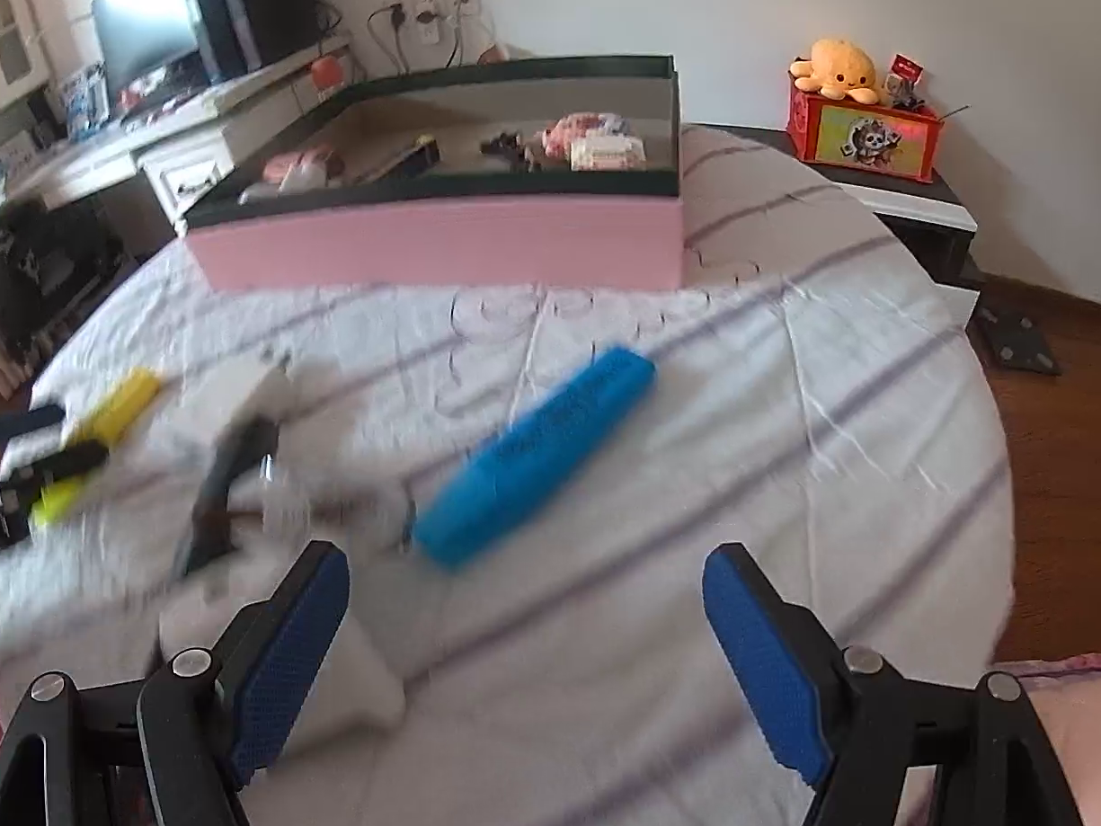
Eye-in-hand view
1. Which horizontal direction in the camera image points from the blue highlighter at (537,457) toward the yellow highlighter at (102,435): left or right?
Left
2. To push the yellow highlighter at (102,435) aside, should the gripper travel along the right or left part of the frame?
Left
